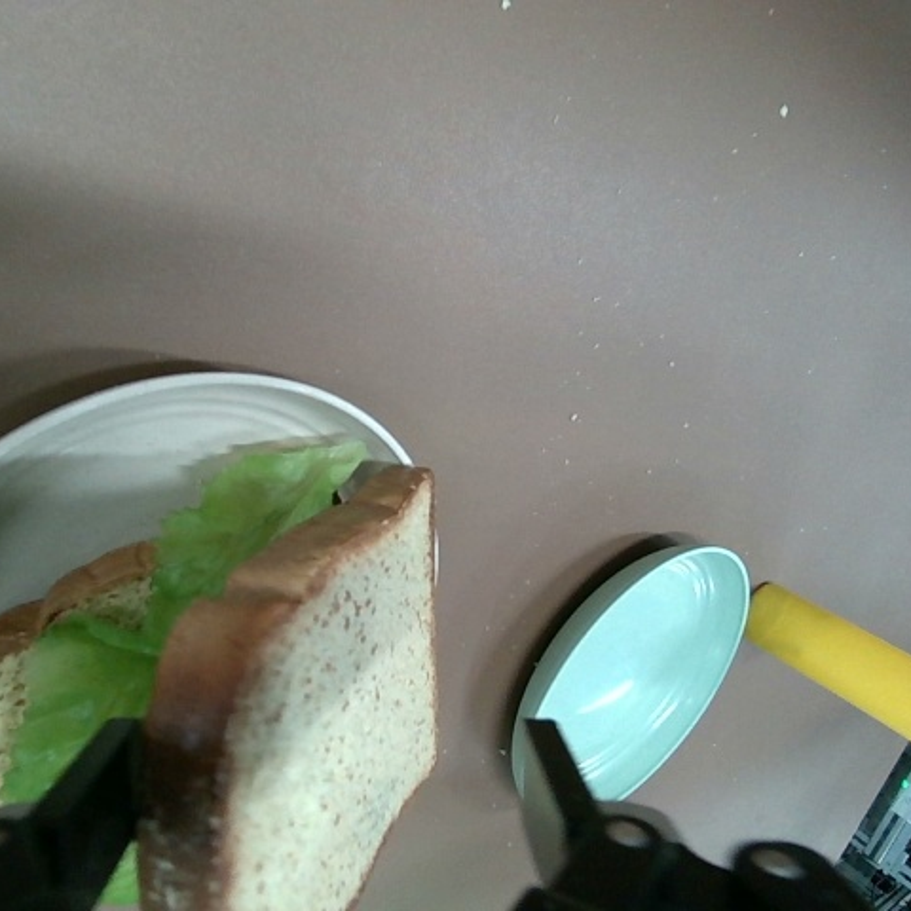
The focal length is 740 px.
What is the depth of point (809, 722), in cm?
77.6
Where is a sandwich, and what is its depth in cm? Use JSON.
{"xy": [262, 634], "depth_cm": 13.5}
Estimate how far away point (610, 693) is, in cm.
47.2
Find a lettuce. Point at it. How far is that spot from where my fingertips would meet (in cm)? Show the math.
Where the fingertips would meet: pixel (334, 741), depth ≈ 16.4 cm
Lettuce: pixel (90, 669), depth ≈ 21.3 cm
Ahead = object depth - fingertip depth = 21.3 - 16.4 = 4.9 cm
Right of the fingertips ≈ -7.4 cm
Down from the fingertips ≈ -0.2 cm
Distance = √(ahead² + right² + down²) = √(4.9² + (-7.4)² + (-0.2)²) = 8.9 cm
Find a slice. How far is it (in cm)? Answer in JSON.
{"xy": [291, 720], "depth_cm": 14.0}
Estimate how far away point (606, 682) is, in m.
0.462
